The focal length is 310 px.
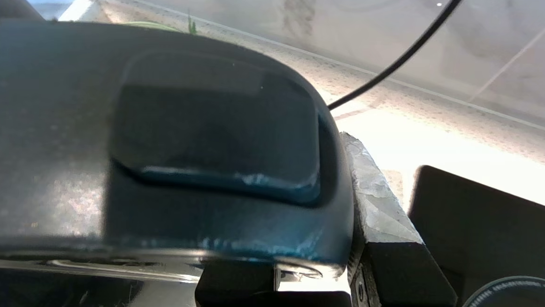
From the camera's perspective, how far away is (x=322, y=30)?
34.6cm

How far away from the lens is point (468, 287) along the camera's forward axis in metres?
0.302

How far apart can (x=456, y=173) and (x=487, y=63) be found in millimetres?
126

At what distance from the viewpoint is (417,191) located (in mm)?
347

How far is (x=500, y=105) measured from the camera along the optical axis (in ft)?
1.130

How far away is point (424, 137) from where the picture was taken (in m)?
0.378

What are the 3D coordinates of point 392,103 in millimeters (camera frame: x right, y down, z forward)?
(154, -64, 385)

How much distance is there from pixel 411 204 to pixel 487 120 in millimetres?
143

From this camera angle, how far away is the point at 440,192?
0.346m

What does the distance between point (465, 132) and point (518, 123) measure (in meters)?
0.057

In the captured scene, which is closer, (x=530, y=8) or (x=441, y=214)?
(x=530, y=8)

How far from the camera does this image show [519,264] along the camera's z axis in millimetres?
310

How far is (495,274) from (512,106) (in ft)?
0.619

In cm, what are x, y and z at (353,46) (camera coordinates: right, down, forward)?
(9.4, -12.4, 35.0)

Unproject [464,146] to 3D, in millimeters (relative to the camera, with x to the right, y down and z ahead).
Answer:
(240, -9, 371)

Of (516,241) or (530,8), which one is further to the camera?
(516,241)

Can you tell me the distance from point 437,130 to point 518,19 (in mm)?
149

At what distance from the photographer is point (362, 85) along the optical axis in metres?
0.382

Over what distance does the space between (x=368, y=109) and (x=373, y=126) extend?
0.026 metres

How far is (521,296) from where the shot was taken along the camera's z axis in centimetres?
29.6

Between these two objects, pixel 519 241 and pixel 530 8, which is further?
pixel 519 241
